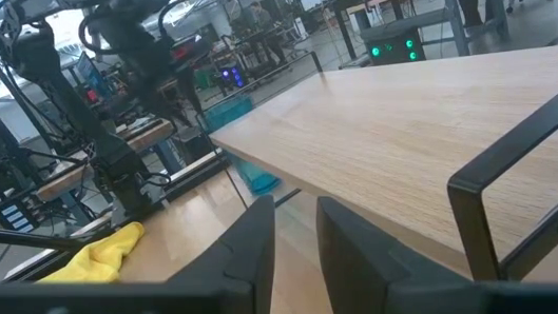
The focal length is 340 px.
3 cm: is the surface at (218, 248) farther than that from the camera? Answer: Yes
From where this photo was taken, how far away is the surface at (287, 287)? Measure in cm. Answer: 36
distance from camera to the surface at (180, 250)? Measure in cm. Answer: 53
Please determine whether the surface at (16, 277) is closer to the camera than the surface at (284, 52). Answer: Yes
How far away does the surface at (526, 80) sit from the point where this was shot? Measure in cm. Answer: 22
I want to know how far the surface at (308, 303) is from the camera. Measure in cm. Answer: 33
